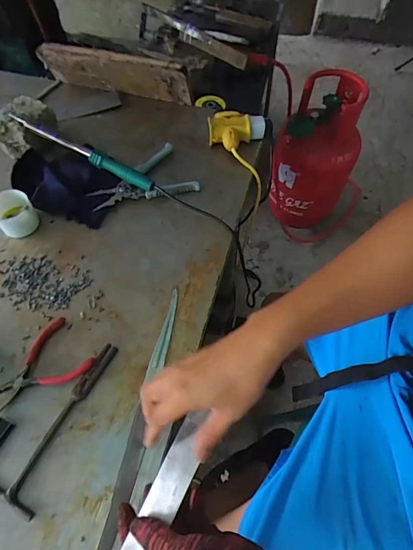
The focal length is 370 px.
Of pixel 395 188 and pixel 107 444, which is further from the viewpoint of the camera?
pixel 395 188

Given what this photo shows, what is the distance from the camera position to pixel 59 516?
450mm

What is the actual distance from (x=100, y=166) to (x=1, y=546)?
57.0cm

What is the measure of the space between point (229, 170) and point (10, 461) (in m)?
0.595

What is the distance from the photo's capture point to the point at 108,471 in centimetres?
47.3

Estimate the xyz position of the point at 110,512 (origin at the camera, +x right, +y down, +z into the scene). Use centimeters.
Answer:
(-11.7, 28.9, 45.1)

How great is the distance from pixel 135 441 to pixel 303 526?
0.225 meters

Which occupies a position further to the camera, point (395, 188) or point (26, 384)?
point (395, 188)

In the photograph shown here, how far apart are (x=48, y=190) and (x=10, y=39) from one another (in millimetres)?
1211

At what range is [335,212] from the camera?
1591 millimetres

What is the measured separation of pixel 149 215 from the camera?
681mm

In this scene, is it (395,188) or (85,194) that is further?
(395,188)

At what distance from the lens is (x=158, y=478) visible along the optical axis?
39.5 cm

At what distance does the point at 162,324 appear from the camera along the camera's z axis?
570 millimetres

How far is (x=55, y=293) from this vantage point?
599 mm

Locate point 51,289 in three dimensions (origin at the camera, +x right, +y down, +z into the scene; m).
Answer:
(-0.250, 0.023, 0.602)

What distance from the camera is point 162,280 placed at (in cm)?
60.9

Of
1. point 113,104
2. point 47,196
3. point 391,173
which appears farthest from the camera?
point 391,173

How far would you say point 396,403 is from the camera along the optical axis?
0.426 m

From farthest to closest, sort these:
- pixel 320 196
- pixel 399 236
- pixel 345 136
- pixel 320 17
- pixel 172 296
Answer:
pixel 320 17 > pixel 320 196 > pixel 345 136 > pixel 172 296 > pixel 399 236

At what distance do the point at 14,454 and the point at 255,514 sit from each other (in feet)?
1.023

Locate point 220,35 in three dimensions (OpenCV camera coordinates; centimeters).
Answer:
(4.4, -76.4, 118.9)

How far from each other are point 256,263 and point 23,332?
1067 mm
